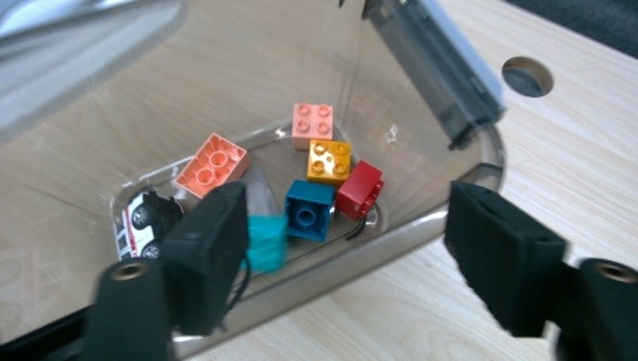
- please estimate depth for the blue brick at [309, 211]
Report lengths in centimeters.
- 23.6 cm
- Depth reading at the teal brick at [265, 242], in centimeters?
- 22.1 cm
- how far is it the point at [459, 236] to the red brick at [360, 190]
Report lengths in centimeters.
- 13.7 cm
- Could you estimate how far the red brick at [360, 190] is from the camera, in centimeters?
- 22.8 cm
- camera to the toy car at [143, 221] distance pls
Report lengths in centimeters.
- 20.6 cm
